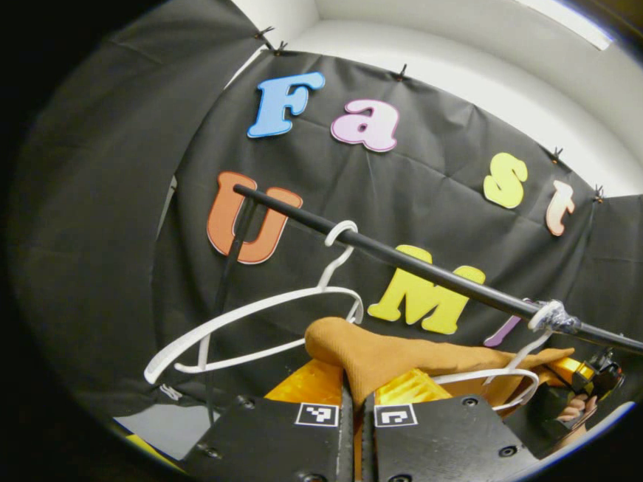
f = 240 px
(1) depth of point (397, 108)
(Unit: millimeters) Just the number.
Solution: 613
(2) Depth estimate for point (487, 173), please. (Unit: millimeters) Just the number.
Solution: 593
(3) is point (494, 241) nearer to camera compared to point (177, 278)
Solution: Yes
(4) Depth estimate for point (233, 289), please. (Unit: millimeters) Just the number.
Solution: 706
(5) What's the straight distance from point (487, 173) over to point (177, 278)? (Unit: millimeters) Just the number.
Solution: 1141
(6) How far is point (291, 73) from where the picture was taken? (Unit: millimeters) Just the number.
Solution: 619
